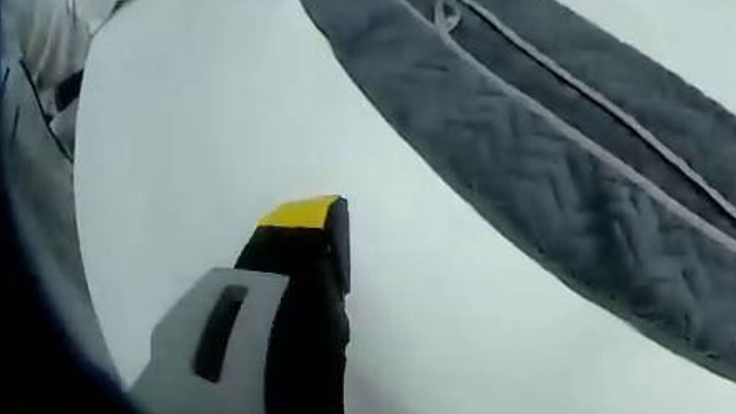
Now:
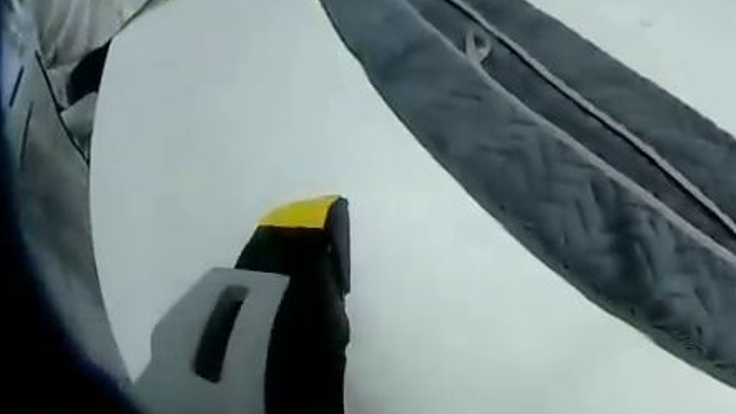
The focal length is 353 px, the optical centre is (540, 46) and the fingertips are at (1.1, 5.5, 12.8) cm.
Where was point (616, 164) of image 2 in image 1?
[594, 136]
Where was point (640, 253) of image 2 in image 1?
[620, 233]
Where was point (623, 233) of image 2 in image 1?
[602, 211]
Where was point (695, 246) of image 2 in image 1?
[682, 225]
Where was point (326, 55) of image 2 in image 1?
[296, 36]
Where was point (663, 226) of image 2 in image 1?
[646, 203]
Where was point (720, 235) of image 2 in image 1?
[708, 212]
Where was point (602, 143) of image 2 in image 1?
[578, 113]
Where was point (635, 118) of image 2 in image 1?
[614, 86]
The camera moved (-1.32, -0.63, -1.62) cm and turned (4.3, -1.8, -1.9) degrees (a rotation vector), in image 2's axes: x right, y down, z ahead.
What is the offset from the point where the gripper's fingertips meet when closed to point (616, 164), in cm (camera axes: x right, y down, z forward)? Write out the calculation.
In image 1: (594, 136)
Lens distortion: too large to triangulate
Depth: about 22.9 cm
Right of the camera: about 5.2 cm
Down from the camera: about 8.1 cm
From the fingertips = (right, down, depth) - fingertips = (5.2, 8.1, 22.9) - (1.1, 5.5, 12.8) = (4.1, 2.6, 10.1) cm
If I closed now, would that point be between the fingertips? no
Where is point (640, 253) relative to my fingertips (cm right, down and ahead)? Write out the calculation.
In image 1: (620, 233)
Lens distortion: too large to triangulate
Depth: about 17.2 cm
Right of the camera: about 5.8 cm
Down from the camera: about 11.9 cm
From the fingertips = (right, down, depth) - fingertips = (5.8, 11.9, 17.2) - (1.1, 5.5, 12.8) = (4.7, 6.4, 4.4) cm
If I closed now, would that point be between the fingertips? no
